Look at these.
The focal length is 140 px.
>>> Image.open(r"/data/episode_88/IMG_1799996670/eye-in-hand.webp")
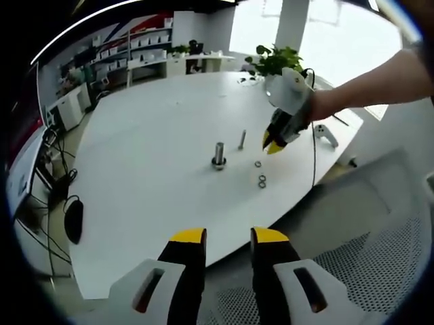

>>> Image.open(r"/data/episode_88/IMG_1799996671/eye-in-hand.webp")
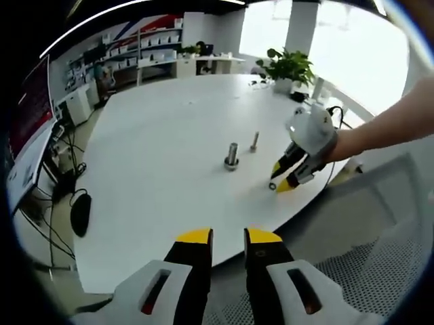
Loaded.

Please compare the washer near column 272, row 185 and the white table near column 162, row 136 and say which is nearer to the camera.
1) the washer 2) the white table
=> 1
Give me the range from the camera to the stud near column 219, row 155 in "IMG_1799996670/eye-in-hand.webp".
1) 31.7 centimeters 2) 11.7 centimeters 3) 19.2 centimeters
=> 1
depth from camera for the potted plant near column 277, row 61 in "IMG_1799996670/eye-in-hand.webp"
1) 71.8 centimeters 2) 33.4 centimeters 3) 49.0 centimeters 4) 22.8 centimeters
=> 1
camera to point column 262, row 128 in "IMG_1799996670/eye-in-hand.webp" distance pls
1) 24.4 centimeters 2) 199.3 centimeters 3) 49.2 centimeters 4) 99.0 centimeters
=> 3
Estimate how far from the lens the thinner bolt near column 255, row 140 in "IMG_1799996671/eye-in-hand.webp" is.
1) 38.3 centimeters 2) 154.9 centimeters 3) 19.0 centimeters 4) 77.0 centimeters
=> 1
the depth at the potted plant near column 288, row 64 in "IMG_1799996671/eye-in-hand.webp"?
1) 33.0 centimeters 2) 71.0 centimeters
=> 2
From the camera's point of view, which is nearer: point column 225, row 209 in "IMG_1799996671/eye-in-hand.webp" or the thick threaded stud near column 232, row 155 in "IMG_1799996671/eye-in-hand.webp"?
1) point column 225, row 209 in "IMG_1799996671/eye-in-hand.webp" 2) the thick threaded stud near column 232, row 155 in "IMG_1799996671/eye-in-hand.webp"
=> 1
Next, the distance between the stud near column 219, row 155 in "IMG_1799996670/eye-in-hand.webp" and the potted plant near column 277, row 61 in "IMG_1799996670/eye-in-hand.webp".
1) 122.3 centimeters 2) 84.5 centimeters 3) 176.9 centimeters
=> 2
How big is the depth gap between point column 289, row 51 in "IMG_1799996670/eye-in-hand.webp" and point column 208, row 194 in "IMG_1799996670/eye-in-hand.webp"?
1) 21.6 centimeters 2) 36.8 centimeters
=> 2
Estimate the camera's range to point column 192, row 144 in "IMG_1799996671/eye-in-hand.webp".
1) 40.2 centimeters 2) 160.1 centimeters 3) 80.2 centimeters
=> 1
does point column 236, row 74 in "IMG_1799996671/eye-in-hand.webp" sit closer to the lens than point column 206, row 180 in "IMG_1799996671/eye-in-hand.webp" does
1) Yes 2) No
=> 2
